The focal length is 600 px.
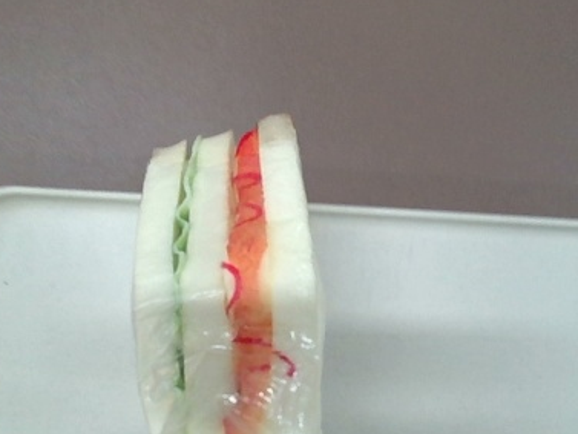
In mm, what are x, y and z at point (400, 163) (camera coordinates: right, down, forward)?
(58, -27, 316)

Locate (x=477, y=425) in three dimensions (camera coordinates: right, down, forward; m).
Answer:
(0.103, 0.114, 0.317)

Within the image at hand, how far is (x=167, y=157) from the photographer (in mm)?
190

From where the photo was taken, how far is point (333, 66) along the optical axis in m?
0.314

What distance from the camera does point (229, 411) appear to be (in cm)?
12.7

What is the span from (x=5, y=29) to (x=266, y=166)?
194 mm

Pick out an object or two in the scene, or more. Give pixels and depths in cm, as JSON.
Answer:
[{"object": "sandwich", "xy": [230, 322], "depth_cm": 14.1}, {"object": "tray", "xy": [485, 367], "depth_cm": 31.8}]

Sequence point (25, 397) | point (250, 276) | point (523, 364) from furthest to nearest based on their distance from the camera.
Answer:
point (523, 364) > point (25, 397) > point (250, 276)

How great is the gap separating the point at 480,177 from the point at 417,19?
87mm

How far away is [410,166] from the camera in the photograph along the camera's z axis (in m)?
0.317

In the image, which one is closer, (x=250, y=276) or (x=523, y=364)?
(x=250, y=276)

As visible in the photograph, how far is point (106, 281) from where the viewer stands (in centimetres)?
29.7

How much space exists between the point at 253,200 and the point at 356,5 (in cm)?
18.4

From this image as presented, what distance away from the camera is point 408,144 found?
1.039 ft

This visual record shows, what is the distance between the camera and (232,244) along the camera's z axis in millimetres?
156

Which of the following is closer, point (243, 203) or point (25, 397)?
point (243, 203)

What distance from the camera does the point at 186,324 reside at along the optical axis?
143 mm

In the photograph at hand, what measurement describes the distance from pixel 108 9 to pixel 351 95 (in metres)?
0.128
